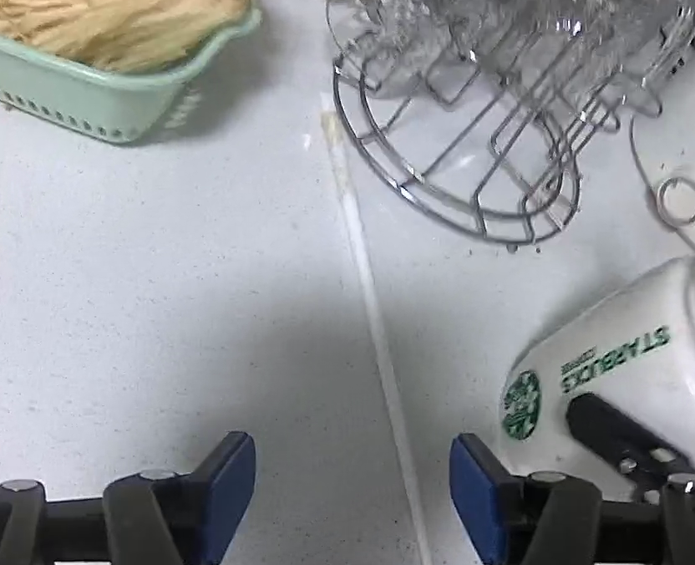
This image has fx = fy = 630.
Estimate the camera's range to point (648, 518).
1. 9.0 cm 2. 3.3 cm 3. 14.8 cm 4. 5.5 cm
1
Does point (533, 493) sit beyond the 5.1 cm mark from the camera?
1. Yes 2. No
1
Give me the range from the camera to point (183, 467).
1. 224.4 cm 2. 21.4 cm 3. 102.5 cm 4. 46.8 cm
2
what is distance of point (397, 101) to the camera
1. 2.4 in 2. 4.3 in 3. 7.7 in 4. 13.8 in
4
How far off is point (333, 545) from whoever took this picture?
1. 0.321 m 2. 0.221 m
2
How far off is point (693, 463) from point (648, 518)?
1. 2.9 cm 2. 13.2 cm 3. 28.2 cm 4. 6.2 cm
2
